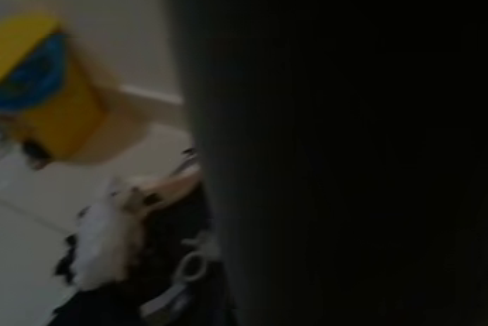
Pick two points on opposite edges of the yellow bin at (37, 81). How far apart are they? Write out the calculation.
Physical size ≈ 17.3 cm
Edges: (3, 116), (68, 51)
Size in pixels = √((68 − 3)² + (116 − 51)²) = 92 px
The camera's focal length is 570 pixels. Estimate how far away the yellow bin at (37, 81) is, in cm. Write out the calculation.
Distance from the camera = focal length × physical size / size in pixels = 570 × 17.3 / 92 = 107.2 cm
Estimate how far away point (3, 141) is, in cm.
124.9
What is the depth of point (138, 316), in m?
0.853
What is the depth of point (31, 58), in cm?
103.3
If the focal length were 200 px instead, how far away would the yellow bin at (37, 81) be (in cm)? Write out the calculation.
Distance from the camera = focal length × physical size / size in pixels = 200 × 17.3 / 92 = 37.6 cm
